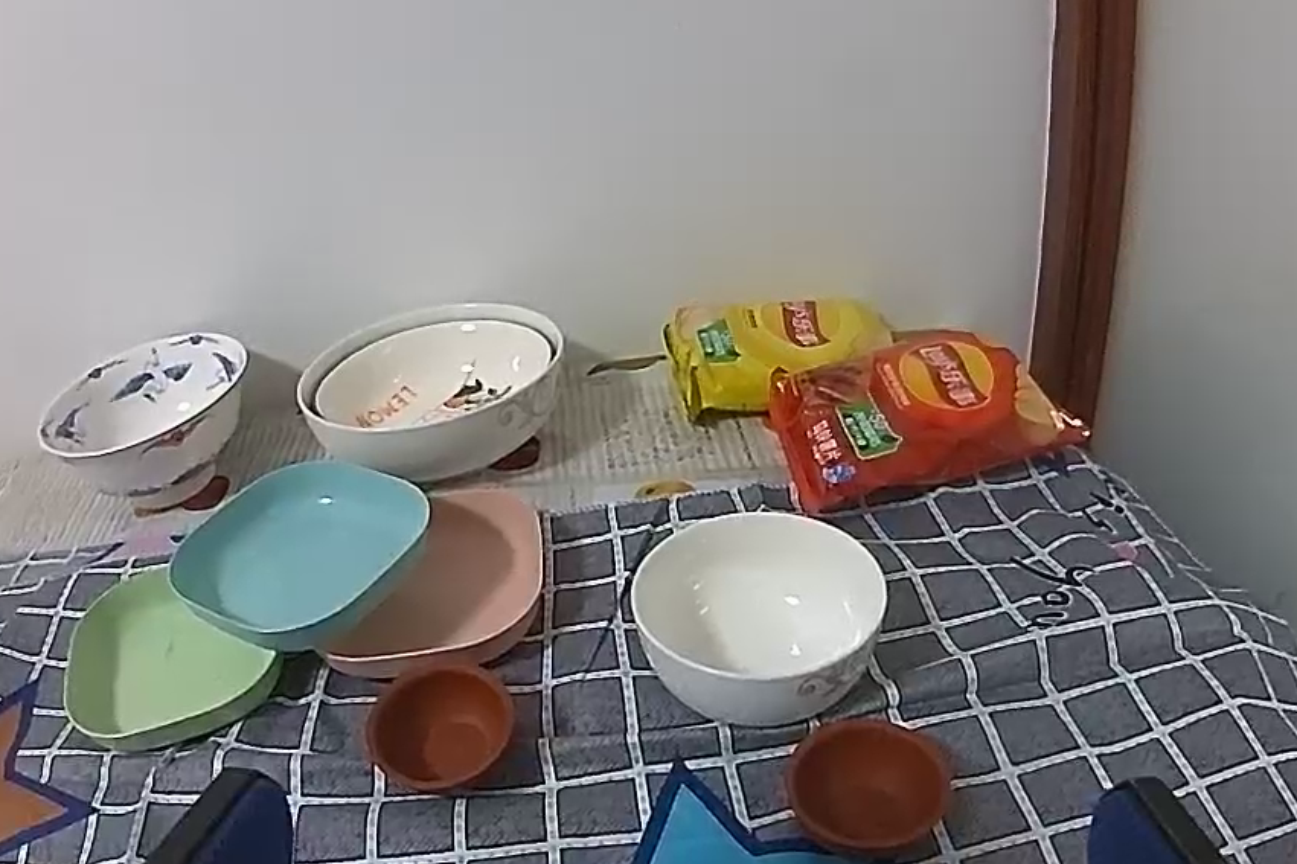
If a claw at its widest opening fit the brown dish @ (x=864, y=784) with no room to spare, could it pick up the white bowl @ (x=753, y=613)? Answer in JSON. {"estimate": "no"}
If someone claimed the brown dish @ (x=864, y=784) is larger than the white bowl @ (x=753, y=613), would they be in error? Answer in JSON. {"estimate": "yes"}
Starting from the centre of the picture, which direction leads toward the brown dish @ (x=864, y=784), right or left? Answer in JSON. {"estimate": "right"}
